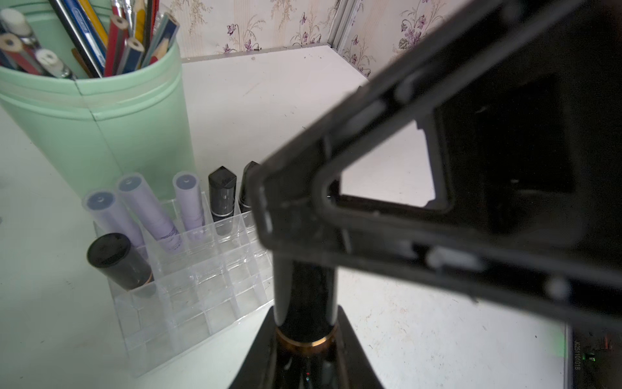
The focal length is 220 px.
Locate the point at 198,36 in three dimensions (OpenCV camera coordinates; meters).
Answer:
(-0.203, -0.271, 0.406)

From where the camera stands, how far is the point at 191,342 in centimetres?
18.5

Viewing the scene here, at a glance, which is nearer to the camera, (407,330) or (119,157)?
(119,157)

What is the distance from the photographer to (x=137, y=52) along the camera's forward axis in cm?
13.2

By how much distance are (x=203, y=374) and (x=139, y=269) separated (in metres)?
0.10

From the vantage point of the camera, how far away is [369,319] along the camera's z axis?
0.25 metres

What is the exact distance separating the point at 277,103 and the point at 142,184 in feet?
1.01

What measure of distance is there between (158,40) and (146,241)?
0.12 metres

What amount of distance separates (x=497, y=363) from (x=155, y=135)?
42.8cm

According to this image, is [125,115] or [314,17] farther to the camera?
[314,17]

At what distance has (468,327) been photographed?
0.28 m

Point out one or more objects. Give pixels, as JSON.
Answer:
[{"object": "eighth lipstick", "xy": [303, 296]}]

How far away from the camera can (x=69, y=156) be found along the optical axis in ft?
0.41

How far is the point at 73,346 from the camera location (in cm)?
16.5

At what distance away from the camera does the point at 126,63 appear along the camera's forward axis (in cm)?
13.4

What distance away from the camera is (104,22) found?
0.492ft

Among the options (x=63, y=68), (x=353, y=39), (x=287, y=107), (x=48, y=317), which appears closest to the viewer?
(x=63, y=68)

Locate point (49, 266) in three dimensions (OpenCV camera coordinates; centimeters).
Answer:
(-21.8, 5.9, 18.4)
